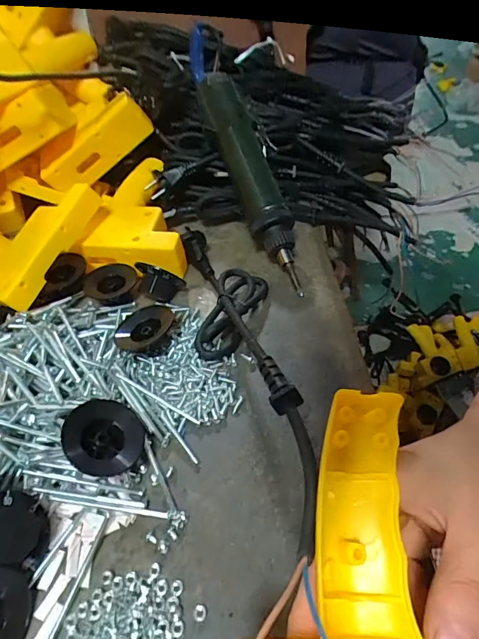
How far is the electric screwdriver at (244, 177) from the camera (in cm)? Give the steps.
Edges: (191, 32), (303, 296)
Real size across the view ≈ 28.5 cm
Size in pixels = √((303 - 191)² + (296 - 32)²) = 287 px
Focal length ≈ 430 px
Depth = focal length · real size / size in pixels = 430 · 28.5 / 287 = 42.7 cm
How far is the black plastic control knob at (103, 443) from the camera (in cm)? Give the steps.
Edges: (60, 438), (145, 438)
Real size across the view ≈ 5.3 cm
Size in pixels = 145 - 60 = 85 px
Depth = focal length · real size / size in pixels = 430 · 5.3 / 85 = 26.8 cm
